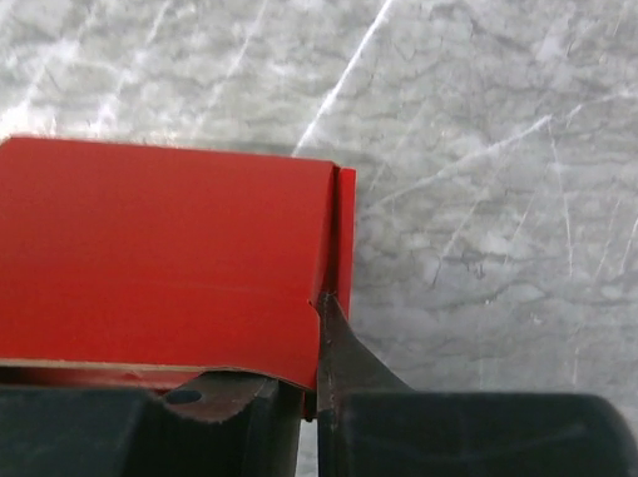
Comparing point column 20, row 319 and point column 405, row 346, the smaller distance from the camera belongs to point column 20, row 319.
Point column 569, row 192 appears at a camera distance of 21.0 centimetres.
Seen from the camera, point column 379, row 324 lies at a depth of 20.6 centimetres.
